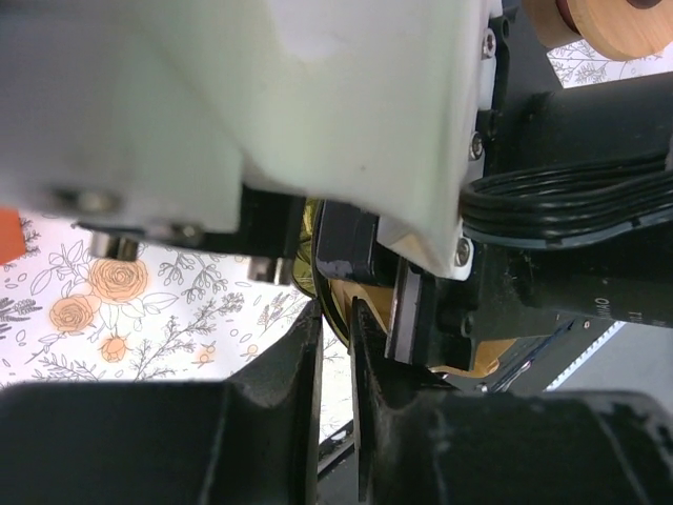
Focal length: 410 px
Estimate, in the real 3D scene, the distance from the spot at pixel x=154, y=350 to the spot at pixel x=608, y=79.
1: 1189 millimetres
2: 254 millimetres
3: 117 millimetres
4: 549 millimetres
4
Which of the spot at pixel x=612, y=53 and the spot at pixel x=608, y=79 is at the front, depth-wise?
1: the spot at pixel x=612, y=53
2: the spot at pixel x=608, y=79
1
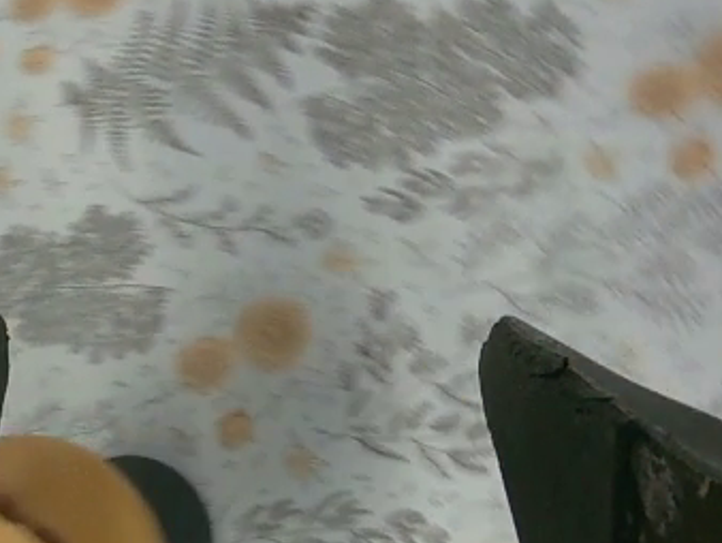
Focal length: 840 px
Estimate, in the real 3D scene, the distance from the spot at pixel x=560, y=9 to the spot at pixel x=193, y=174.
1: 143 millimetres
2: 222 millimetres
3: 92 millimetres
2
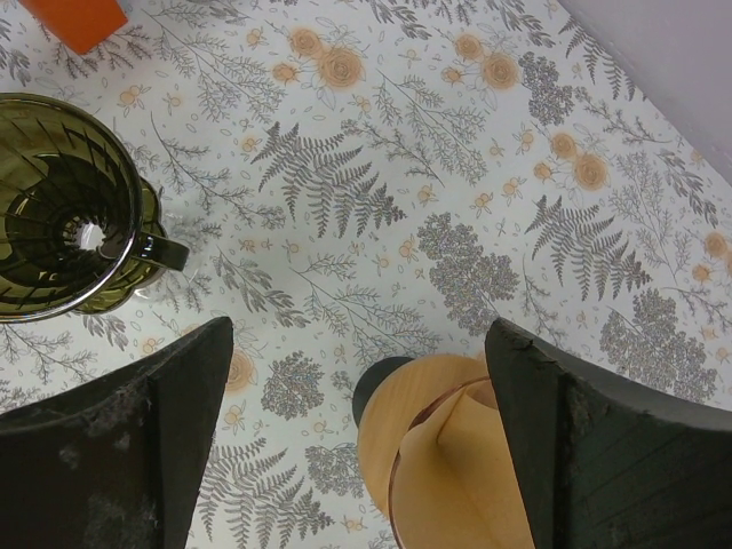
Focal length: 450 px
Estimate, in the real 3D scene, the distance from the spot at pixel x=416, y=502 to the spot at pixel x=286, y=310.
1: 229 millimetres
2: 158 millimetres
1
